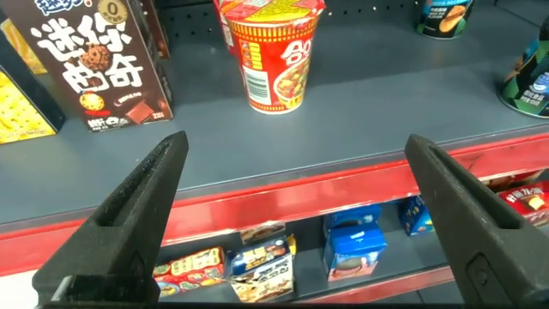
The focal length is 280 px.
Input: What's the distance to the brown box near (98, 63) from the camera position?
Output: About 23.4 centimetres from the camera.
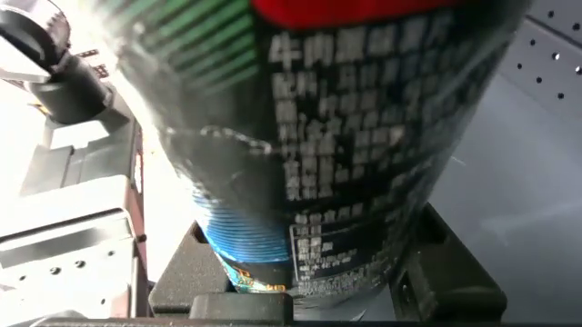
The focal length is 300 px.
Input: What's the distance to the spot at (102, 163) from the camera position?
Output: About 36.6 centimetres from the camera.
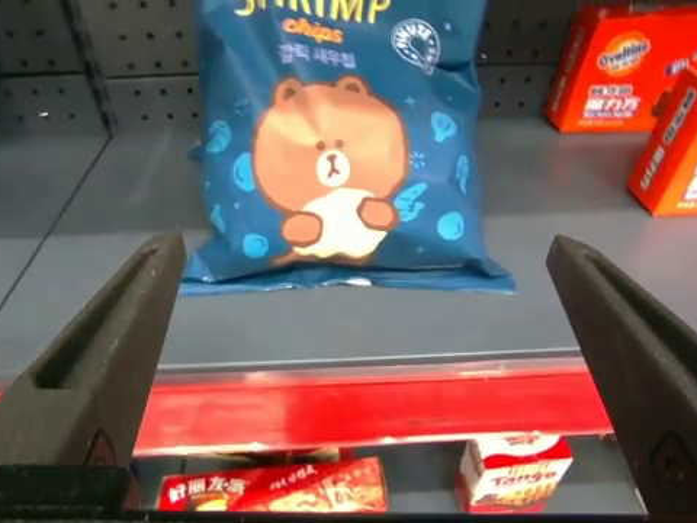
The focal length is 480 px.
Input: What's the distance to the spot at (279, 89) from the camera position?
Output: About 24.6 centimetres from the camera.
